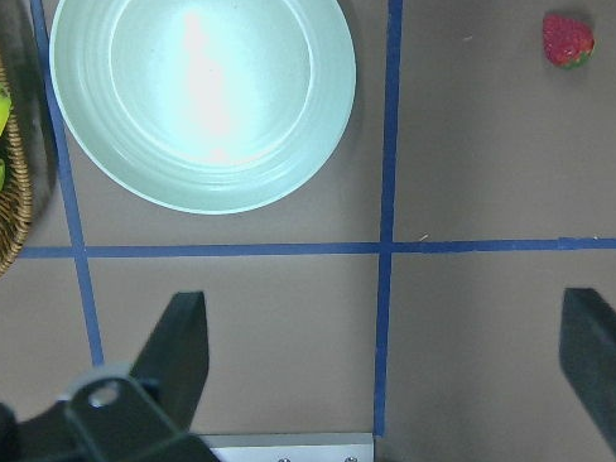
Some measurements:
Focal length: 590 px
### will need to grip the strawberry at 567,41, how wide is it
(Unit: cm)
3.2

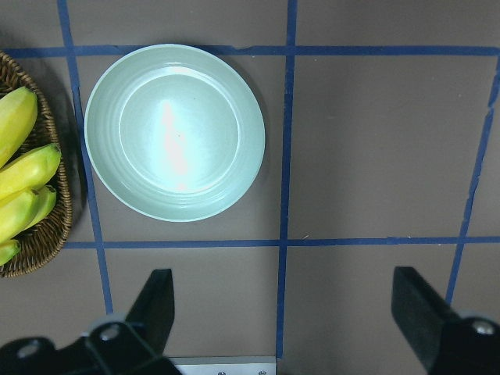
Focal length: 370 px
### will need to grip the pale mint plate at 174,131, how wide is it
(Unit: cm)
19.7

